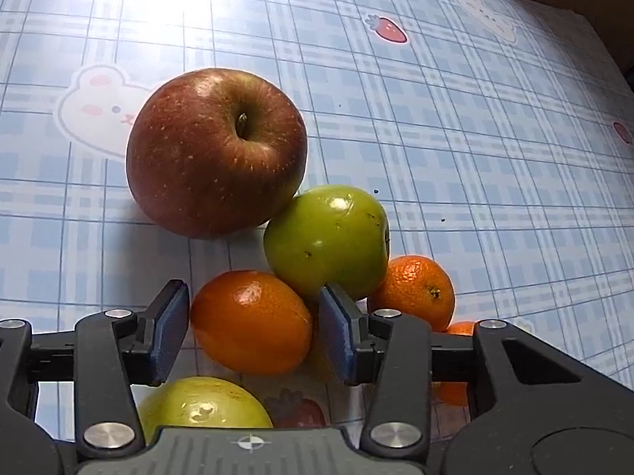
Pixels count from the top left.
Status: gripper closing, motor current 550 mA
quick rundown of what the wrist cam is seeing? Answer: A dark gripper is reaching over a group of fruit on a patterned tablecloth. There's a red apple, some round green and yellow-green fruit, and several orange citrus-like ones. One of the orange fruits sits between the gripper fingers.
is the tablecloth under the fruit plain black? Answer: No, it's blue and white plaid.
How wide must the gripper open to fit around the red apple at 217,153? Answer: 6.3 centimeters wide.
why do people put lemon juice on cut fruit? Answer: The acid and vitamin C in it slow down browning.
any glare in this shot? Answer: Yes, there's a bright washed-out patch on the cloth near the top left.
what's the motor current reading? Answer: The motor current is 550 mA.
